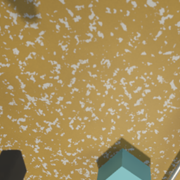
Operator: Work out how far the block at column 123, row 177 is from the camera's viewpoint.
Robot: 161 mm
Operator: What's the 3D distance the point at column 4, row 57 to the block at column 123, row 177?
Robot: 95 mm
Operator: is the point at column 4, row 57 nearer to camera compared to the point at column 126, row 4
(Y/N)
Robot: N
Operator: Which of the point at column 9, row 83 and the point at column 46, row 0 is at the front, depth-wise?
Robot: The point at column 46, row 0
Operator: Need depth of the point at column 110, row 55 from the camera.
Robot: 145 mm
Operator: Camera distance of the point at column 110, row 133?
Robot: 168 mm
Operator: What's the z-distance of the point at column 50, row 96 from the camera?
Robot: 162 mm
